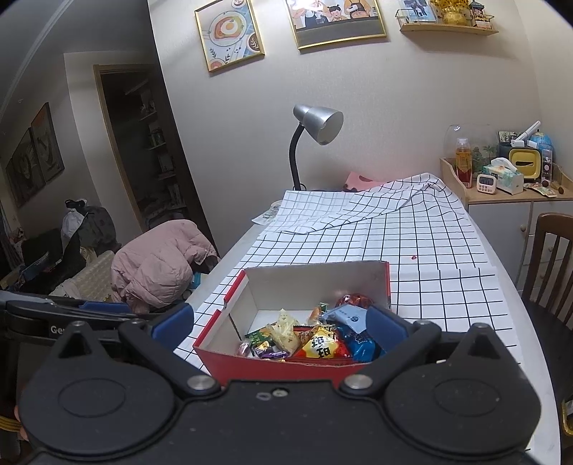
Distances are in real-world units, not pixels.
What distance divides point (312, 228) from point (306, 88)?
0.647m

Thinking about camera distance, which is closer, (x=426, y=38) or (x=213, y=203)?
(x=426, y=38)

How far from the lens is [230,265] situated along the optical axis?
792mm

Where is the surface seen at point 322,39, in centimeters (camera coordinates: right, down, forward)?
(17.5, -87.6, 88.3)

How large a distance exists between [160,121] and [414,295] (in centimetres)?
312.1

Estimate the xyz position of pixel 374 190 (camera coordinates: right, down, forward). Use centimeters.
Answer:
(36.6, -21.4, 100.3)

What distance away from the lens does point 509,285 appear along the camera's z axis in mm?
405

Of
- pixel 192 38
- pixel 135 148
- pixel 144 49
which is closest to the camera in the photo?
pixel 192 38

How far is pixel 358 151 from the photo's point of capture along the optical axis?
43.31 inches

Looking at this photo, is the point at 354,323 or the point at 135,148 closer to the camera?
the point at 354,323

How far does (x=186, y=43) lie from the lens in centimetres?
102.6

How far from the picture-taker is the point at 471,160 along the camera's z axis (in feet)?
2.526

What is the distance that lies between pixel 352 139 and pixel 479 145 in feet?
1.887

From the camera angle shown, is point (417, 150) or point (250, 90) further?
point (250, 90)

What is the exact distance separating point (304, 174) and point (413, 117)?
1.882ft

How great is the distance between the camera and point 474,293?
1.412ft

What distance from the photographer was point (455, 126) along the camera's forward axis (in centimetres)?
82.9

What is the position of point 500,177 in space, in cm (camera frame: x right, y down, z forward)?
(79.4, -24.2, 70.4)

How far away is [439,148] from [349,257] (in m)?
0.739

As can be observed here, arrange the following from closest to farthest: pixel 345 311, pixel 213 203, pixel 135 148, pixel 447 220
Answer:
pixel 345 311 < pixel 447 220 < pixel 213 203 < pixel 135 148

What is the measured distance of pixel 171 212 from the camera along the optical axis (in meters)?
3.462

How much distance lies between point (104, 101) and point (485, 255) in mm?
2692

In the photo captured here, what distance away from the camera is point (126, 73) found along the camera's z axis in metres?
2.061
